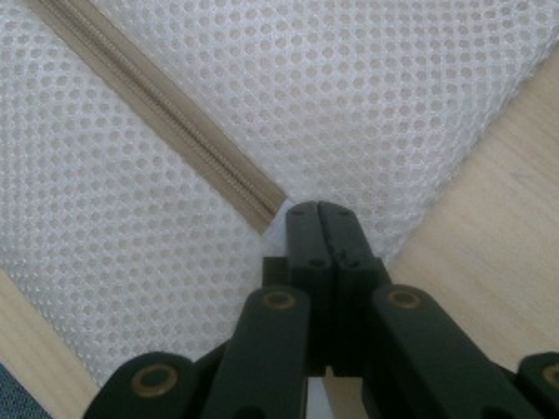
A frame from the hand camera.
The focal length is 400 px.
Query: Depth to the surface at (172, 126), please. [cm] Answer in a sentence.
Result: I'd say 12.1 centimetres.
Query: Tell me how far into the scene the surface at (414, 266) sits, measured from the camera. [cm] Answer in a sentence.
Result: The surface at (414, 266) sits about 11.2 centimetres away.
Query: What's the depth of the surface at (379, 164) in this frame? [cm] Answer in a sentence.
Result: It's roughly 11.2 centimetres from the lens.
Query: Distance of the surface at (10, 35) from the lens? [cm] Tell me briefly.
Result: 12.3 centimetres or so.
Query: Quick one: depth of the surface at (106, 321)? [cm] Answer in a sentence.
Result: That's 11.1 centimetres.
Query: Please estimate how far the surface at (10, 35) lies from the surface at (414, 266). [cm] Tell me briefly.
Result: Best guess: 14.2 centimetres.
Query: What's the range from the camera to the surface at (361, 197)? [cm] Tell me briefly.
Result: Close to 11.3 centimetres.
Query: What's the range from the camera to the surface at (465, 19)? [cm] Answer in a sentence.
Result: I'd say 11.1 centimetres.
